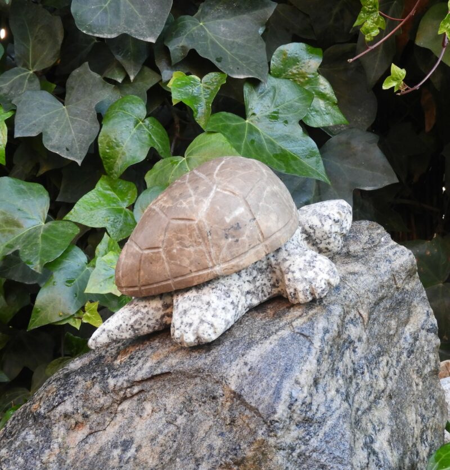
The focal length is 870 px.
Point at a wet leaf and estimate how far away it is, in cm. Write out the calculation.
Position in the image: (129, 135)
Endpoints: (109, 175), (144, 104)
Span in pixels = sqrt((144 - 109)^2 + (175 - 104)^2) = 79 px
Real span ≈ 7.2 cm
Depth = focal length * real span / span in pixels = 870 * 7.2 / 79 = 79.3 cm
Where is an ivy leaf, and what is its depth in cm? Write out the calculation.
Position in the image: (273, 128)
Endpoints: (244, 100), (327, 179)
Span in pixels = sqrt((327 - 244)^2 + (179 - 100)^2) = 115 px
Real span ≈ 10.3 cm
Depth = focal length * real span / span in pixels = 870 * 10.3 / 115 = 77.9 cm
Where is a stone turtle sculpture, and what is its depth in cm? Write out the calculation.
Position in the image: (221, 253)
Endpoints: (89, 343), (345, 202)
Span in pixels = sqrt((345 - 89)^2 + (343 - 202)^2) = 292 px
Real span ≈ 21.5 cm
Depth = focal length * real span / span in pixels = 870 * 21.5 / 292 = 64.1 cm
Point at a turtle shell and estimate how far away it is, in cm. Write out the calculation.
Position in the image: (206, 227)
Endpoints: (115, 278), (284, 185)
Span in pixels = sqrt((284 - 115)^2 + (278 - 185)^2) = 193 px
Real span ≈ 13.9 cm
Depth = focal length * real span / span in pixels = 870 * 13.9 / 193 = 62.7 cm
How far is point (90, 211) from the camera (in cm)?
79.3
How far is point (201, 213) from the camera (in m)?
0.628
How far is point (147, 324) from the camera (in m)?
0.656
